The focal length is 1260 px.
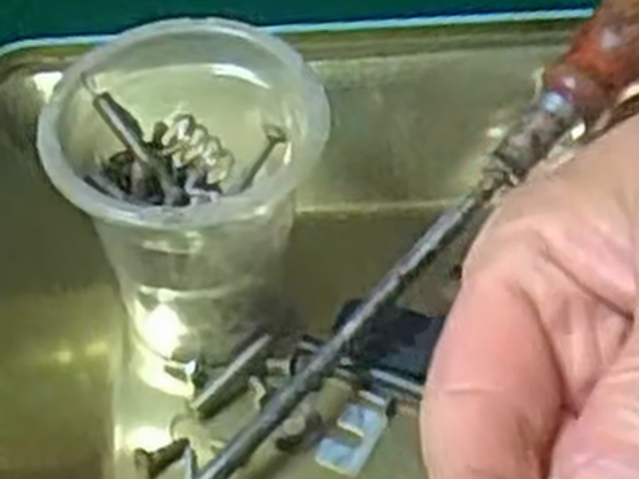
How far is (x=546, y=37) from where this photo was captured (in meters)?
0.363

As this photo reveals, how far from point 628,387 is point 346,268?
0.171 m

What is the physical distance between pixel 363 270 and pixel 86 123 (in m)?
0.095

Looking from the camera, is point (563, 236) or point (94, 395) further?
point (94, 395)

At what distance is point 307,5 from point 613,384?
32.0 cm

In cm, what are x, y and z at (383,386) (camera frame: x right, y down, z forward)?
(1.6, 3.7, 31.5)

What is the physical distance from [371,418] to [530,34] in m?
0.123

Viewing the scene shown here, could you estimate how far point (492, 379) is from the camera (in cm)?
20.8

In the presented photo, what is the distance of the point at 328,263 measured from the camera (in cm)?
35.5

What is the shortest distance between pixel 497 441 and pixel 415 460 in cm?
11.1

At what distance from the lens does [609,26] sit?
330 mm

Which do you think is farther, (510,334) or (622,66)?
(622,66)

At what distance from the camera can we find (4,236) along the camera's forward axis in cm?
35.5

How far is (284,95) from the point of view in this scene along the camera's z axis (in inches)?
11.81

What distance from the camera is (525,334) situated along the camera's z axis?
0.706 ft

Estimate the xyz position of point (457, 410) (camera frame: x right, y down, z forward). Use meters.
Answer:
(0.022, 0.028, 0.203)

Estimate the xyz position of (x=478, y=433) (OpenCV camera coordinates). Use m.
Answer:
(0.025, 0.031, 0.200)

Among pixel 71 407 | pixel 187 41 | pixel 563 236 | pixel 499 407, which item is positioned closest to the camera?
pixel 499 407

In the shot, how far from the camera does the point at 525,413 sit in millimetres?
206

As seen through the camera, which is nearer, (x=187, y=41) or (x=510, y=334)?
(x=510, y=334)

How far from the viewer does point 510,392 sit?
20.6cm

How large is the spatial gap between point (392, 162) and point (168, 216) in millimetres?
107

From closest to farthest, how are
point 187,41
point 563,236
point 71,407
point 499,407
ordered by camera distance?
point 499,407 < point 563,236 < point 187,41 < point 71,407
